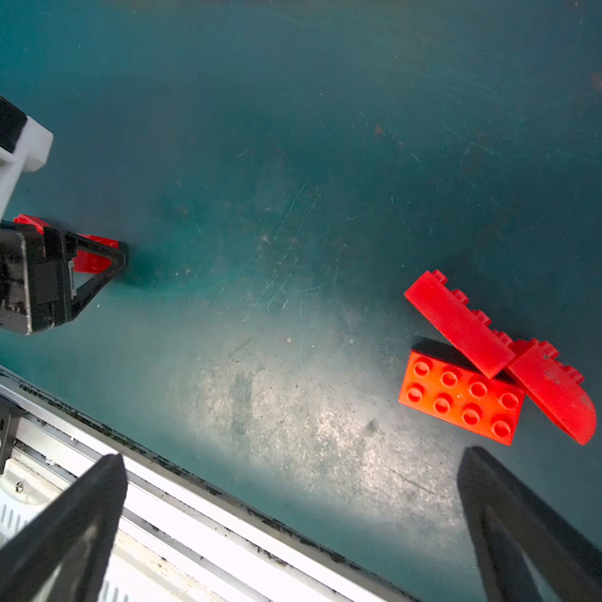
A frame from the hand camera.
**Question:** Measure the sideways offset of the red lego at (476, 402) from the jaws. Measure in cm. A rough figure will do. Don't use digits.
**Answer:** Right: twelve centimetres.

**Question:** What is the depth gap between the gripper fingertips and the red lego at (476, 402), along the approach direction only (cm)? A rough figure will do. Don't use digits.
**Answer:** Nine centimetres.

